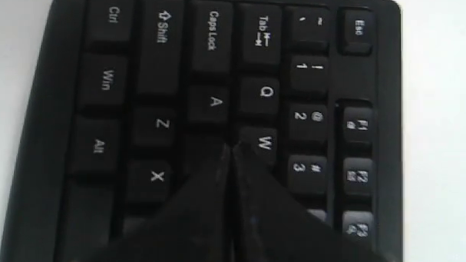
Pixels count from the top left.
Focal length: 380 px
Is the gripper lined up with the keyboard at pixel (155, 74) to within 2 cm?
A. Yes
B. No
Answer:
B
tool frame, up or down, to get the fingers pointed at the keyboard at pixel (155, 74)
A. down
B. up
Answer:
B
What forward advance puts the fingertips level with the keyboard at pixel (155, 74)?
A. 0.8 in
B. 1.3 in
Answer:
B
